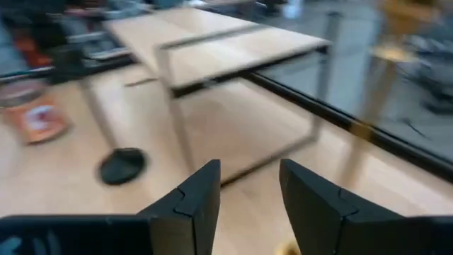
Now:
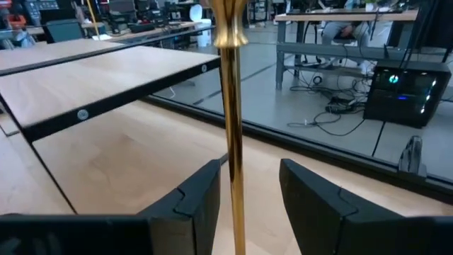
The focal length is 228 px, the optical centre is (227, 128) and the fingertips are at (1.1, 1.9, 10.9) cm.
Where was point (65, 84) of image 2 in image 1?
[195, 56]
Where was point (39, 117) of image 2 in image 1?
[182, 81]
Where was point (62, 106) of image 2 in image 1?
[195, 74]
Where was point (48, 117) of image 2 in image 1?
[189, 83]
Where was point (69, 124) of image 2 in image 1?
[195, 88]
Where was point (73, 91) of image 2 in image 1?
[201, 62]
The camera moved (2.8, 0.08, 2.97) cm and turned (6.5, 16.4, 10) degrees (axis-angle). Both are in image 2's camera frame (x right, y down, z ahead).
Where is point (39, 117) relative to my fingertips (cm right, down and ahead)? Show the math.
Same point in image 1: (182, 81)
Lens distortion: small
Without the rotation = (182, 81) rotated by (-6.5, -16.4, -10) degrees = (103, 119)
Parallax in x = 103 - 39 = 64 px
Pixels from centre = 103 - 227 = -124 px
Depth = (focal length * move right - pixels from centre * move ahead) / parallax = (228 * 2.8 - (-124) * 2.97) / 64 = (638.4 - (-368.28)) / 64 = 1006.68 / 64 = 15.7 cm
Right of the camera ~ -13.1 cm
Down from the camera ~ -0.8 cm
From the fingertips = (right, down, depth) - fingertips = (-13.1, -0.8, 15.7) - (1.1, 1.9, 10.9) = (-14.2, -2.7, 4.8) cm
Would the fingertips close on that exact spot? no
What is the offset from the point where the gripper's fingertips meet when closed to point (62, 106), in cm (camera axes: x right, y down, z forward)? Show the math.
Same point in image 1: (195, 74)
Lens distortion: small
Without the rotation = (195, 74) rotated by (-6.5, -16.4, -10) degrees = (118, 110)
Parallax in x = 118 - 62 = 56 px
Pixels from centre = 118 - 227 = -109 px
Depth = (focal length * move right - pixels from centre * move ahead) / parallax = (228 * 2.8 - (-109) * 2.97) / 56 = (638.4 - (-323.73)) / 56 = 962.13 / 56 = 17.2 cm
Right of the camera ~ -12.6 cm
Down from the camera ~ -1.6 cm
From the fingertips = (right, down, depth) - fingertips = (-12.6, -1.6, 17.2) - (1.1, 1.9, 10.9) = (-13.7, -3.5, 6.3) cm
Would the fingertips close on that exact spot? no
